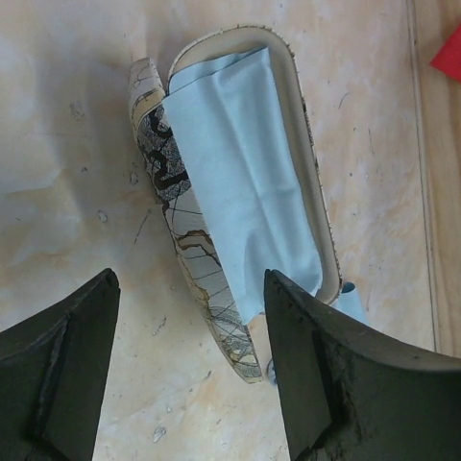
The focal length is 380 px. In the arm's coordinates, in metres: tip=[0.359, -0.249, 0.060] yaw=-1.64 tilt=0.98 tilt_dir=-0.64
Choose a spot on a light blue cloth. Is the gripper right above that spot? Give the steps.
Light blue cloth: pixel (221, 106)
Spot straight below the gripper: (191, 279)
Offset right in the image ≈ 0.035 m
Offset up in the image ≈ 0.076 m
Image right, in the arm's axes = (cos(yaw), sin(yaw)) = (cos(-1.64), sin(-1.64)) = (-0.069, -0.998)
Image up, in the arm's axes = (-sin(yaw), cos(yaw)) = (0.998, -0.069)
Move = offset right * image right + offset up * image up = 0.035 * (-0.069, -0.998) + 0.076 * (0.998, -0.069) = (0.073, -0.040) m
New position = tip + move = (0.359, -0.249) + (0.073, -0.040) = (0.432, -0.289) m
Length of the move = sqrt(0.073^2 + (-0.040)^2) = 0.083 m
Lined up (within 0.02 m)? 0.083 >= 0.02, so no
